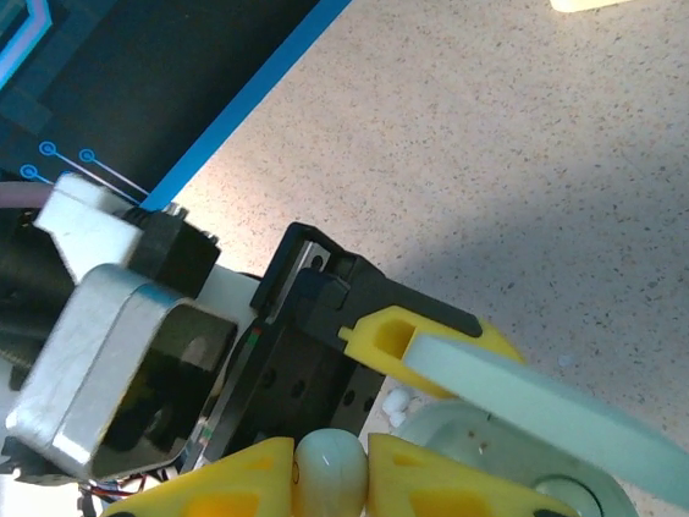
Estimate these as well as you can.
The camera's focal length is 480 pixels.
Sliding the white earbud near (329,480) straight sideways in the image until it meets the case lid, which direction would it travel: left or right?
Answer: right
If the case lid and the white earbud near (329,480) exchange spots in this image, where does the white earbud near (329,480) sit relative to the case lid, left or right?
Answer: right
